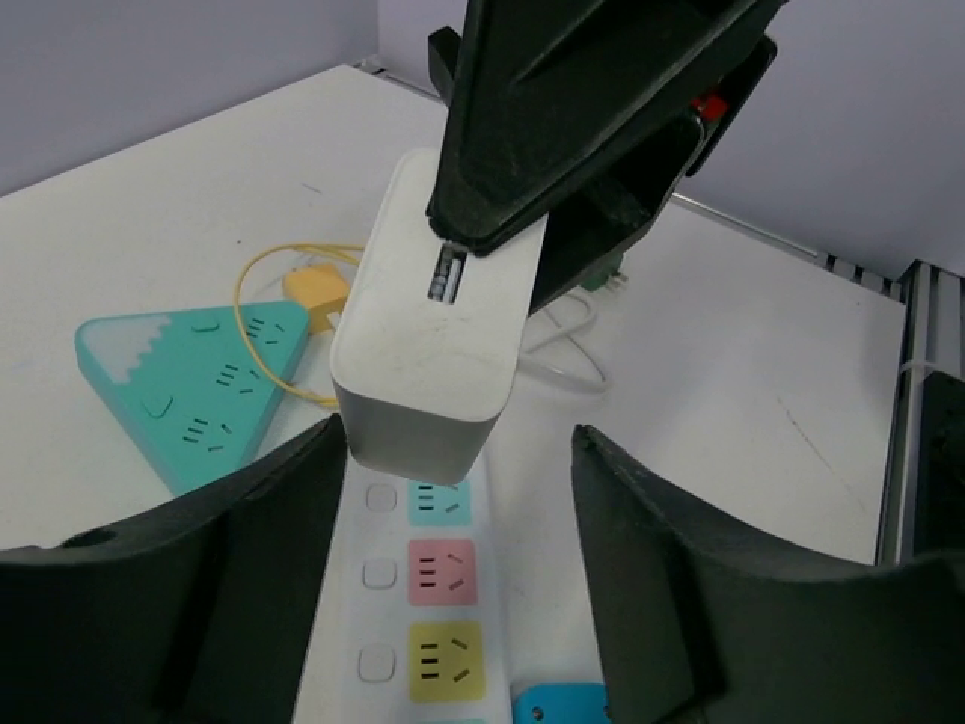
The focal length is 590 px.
Input: Rejecting the object shown lower in the frame, which of the white power strip or the white cube adapter would be chosen?
A: the white cube adapter B: the white power strip
Output: A: the white cube adapter
Input: With two side-by-side cameras at this spot, which would have the smaller pixel offset between views: the white power strip or the white cube adapter?
A: the white cube adapter B: the white power strip
Output: B: the white power strip
Input: Pulled directly away from the camera, would the white cube adapter lead the way ahead of the white power strip?
A: no B: yes
Output: A: no
